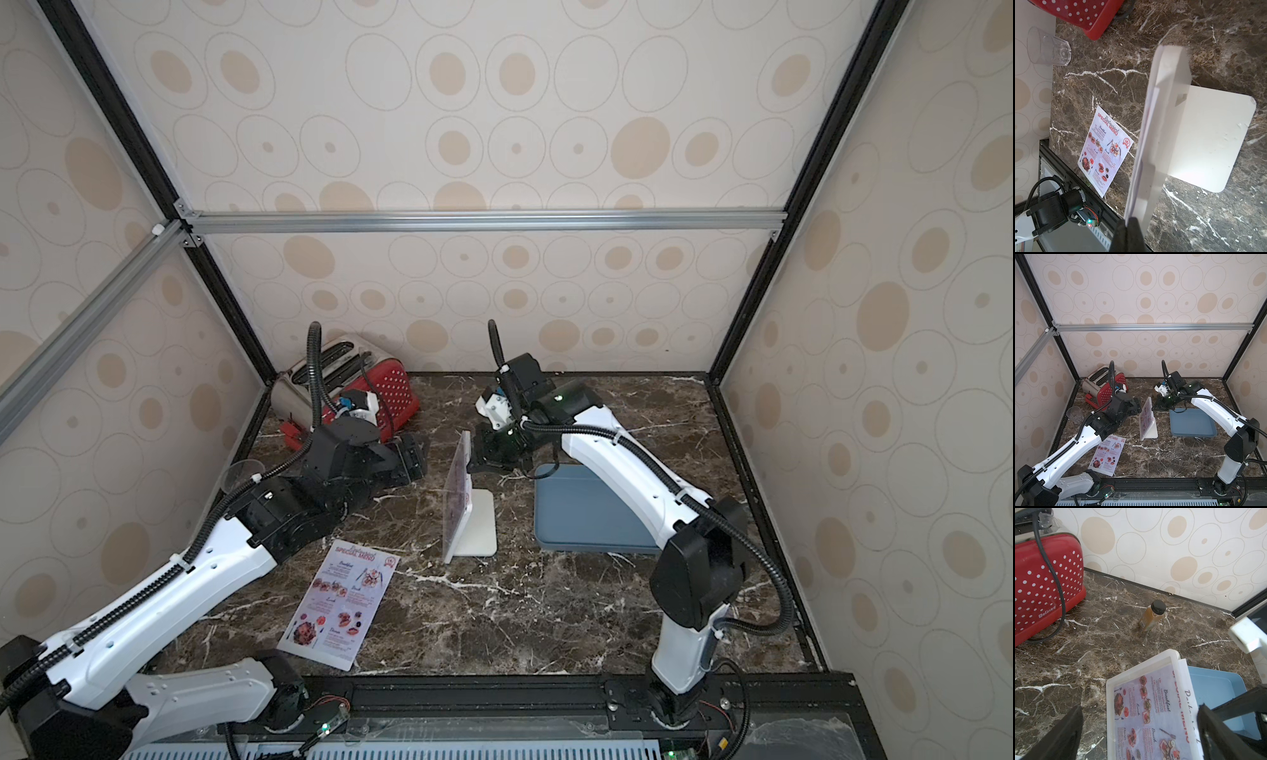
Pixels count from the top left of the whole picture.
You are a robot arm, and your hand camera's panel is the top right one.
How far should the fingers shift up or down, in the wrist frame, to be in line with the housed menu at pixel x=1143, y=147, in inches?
Up 1.7 in.

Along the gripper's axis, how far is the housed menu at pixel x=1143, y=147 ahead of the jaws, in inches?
About 0.6 in.

